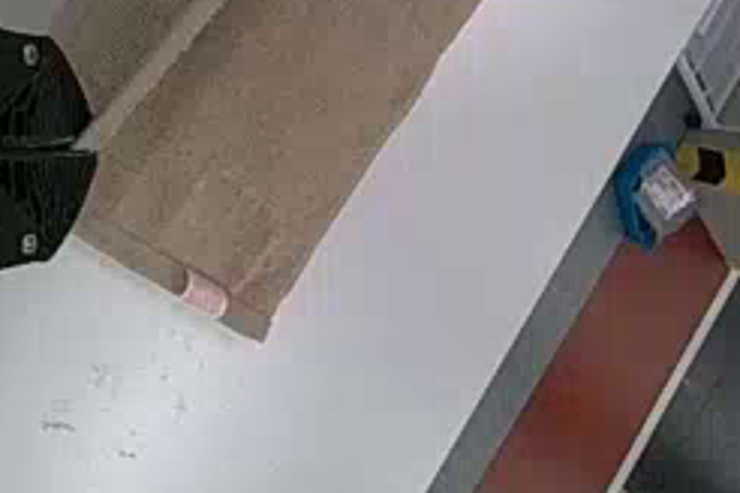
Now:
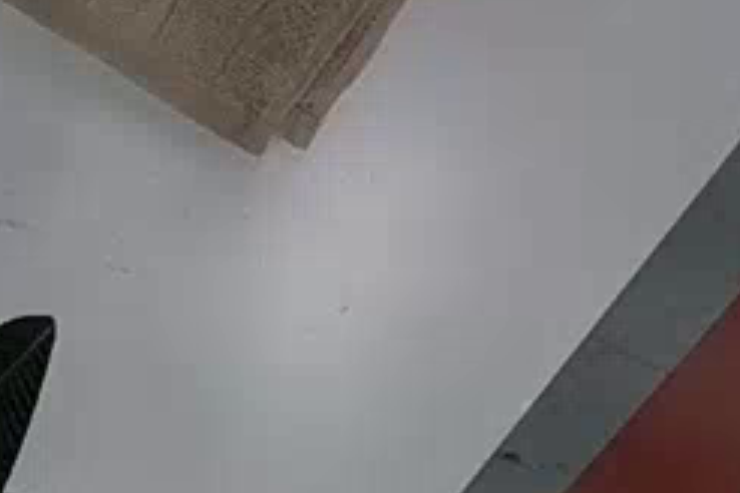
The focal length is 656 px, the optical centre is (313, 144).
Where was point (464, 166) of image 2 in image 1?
[363, 355]
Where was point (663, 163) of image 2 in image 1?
[480, 343]
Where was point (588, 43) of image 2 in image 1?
[437, 269]
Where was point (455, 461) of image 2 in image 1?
out of view
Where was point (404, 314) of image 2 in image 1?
[318, 470]
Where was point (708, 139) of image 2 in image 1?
[506, 325]
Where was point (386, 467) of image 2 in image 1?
out of view
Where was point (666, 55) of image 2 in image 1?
[480, 273]
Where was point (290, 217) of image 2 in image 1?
[250, 402]
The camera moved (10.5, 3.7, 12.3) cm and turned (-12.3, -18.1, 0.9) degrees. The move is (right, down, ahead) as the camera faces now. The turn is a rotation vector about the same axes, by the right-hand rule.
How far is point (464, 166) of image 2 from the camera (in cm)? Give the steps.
In image 1: (363, 355)
Lens distortion: small
Corrected for the turn = (363, 355) rotated by (12.3, 18.1, -0.9) degrees = (580, 214)
Parallax in x = 580 − 464 = 116 px
Pixels from centre = 580 − 313 = 267 px
Depth = (focal length × move right − pixels from centre × move ahead) / parallax = (656 × 10.5 − 267 × 12.3) / 116 = (6888 − 3284.1) / 116 = 3603.9 / 116 = 31.1 cm
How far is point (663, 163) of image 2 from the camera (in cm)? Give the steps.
In image 1: (480, 343)
Lens distortion: small
Corrected for the turn = (480, 343) rotated by (12.3, 18.1, -0.9) degrees = (718, 208)
Parallax in x = 718 − 663 = 55 px
Pixels from centre = 718 − 313 = 405 px
Depth = (focal length × move right − pixels from centre × move ahead) / parallax = (656 × 10.5 − 405 × 12.3) / 55 = (6888 − 4981.5) / 55 = 1906.5 / 55 = 34.7 cm
